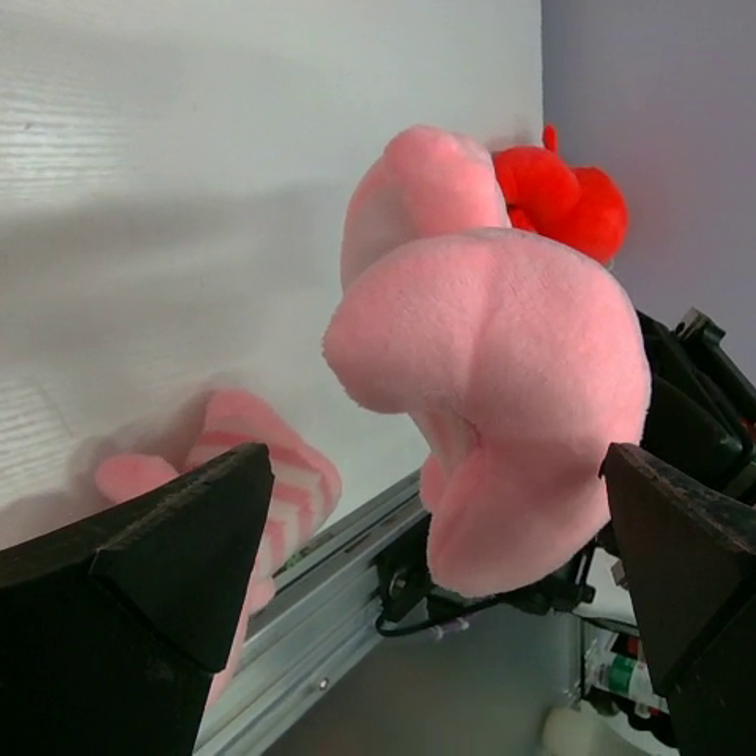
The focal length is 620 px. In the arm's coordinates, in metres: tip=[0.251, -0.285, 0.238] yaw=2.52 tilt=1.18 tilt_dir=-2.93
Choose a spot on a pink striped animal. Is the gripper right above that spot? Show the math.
Pink striped animal: at (238, 418)
Where the gripper would land: (6, 388)
Error right in the image ≈ 0.094 m
Error up in the image ≈ -0.025 m
Image right, in the arm's axes = (cos(yaw), sin(yaw)) = (cos(2.52), sin(2.52)) = (-0.813, 0.582)
Image up, in the arm's axes = (-sin(yaw), cos(yaw)) = (-0.582, -0.813)
Move = error right × image right + error up × image up = 0.094 × (-0.813, 0.582) + (-0.025) × (-0.582, -0.813) = (-0.062, 0.075) m
Target = tip + move = (0.251, -0.285) + (-0.062, 0.075) = (0.189, -0.210) m
Distance to move = √((-0.062)² + 0.075²) = 0.097 m
Lined up (within 0.02 m)? 0.097 ≥ 0.02, so no
